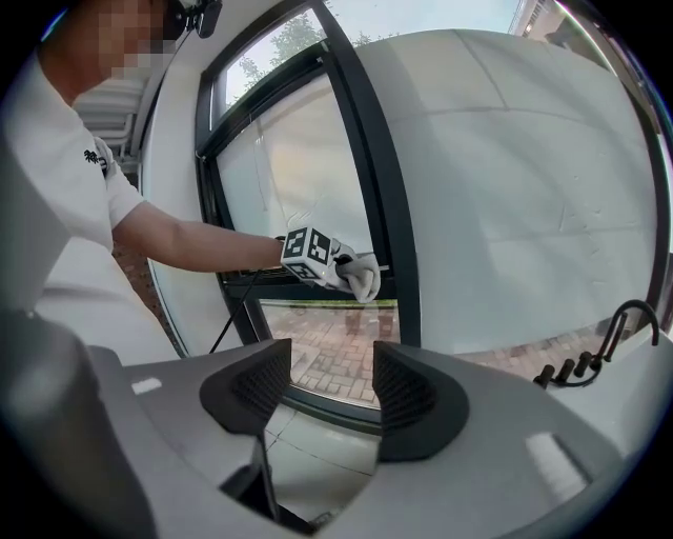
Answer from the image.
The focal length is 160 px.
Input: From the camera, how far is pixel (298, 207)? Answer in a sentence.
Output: That's 23.5 in.
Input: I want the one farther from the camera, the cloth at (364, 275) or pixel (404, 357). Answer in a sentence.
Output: I think the cloth at (364, 275).
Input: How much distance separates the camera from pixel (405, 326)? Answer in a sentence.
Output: I'd say 15.8 in.
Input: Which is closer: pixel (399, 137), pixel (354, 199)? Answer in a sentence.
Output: Pixel (399, 137) sits closer.
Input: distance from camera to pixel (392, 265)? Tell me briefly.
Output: Roughly 15.1 in.
